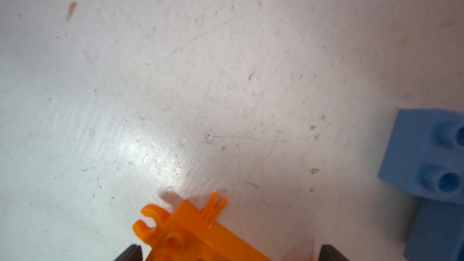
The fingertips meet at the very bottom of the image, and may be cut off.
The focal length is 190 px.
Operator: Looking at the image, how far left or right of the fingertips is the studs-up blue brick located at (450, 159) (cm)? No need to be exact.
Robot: The left/right gap between the gripper fingers and the studs-up blue brick located at (450, 159) measures 8 centimeters right.
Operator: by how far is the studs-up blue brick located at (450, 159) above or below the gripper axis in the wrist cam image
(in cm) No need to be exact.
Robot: According to the wrist camera, the studs-up blue brick located at (450, 159) sits relative to the claw's center line at 5 centimeters up.
